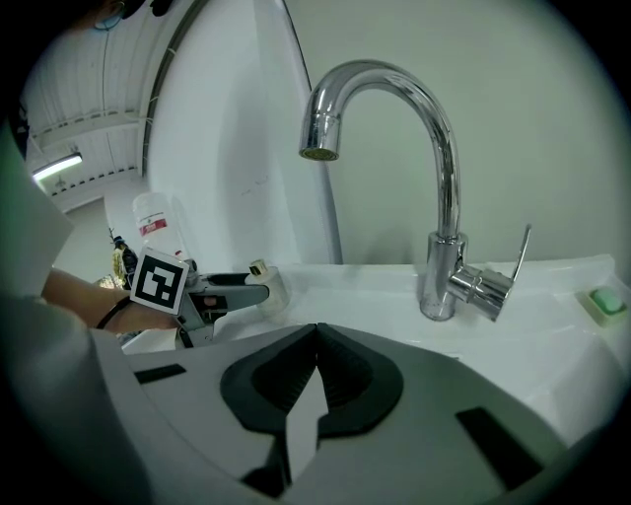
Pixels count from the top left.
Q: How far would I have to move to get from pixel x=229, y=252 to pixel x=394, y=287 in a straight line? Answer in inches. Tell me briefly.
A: Straight-line distance, pixel x=229, y=252 to pixel x=394, y=287: 20.6 inches.
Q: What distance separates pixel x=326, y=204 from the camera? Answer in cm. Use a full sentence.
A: The camera sees pixel x=326, y=204 at a depth of 39.2 centimeters.
